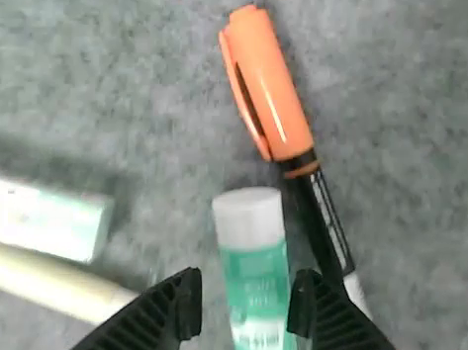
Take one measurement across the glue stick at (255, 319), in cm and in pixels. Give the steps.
Real span ≈ 1.7 cm
Edge pixels: (230, 322), (287, 316)
Span in the image = √((287 - 230)² + (322 - 316)²) = 57 px
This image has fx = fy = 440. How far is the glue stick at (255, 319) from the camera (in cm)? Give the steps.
Depth = focal length · real span / span in the image = 440 · 1.7 / 57 = 13.1 cm
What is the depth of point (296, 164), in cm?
12.6
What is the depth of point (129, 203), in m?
0.137
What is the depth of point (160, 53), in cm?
12.9
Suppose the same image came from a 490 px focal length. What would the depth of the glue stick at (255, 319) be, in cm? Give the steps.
Depth = focal length · real span / span in the image = 490 · 1.7 / 57 = 14.6 cm
